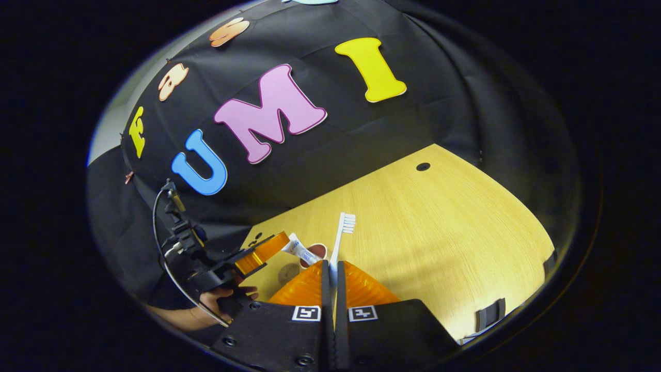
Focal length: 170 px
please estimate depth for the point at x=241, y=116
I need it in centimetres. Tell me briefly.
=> The distance from the camera to the point at x=241, y=116 is 49.5 centimetres.
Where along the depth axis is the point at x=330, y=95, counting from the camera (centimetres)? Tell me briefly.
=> From where the picture was taken, the point at x=330, y=95 is about 47.9 centimetres away.
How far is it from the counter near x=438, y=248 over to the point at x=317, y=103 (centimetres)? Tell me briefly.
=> The counter near x=438, y=248 and the point at x=317, y=103 sit about 58.8 centimetres from each other.
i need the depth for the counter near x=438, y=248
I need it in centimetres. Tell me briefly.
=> The range from the camera to the counter near x=438, y=248 is 27.1 centimetres.
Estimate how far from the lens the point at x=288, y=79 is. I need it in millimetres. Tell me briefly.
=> The depth of the point at x=288, y=79 is 431 millimetres.
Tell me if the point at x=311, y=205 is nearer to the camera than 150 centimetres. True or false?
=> True
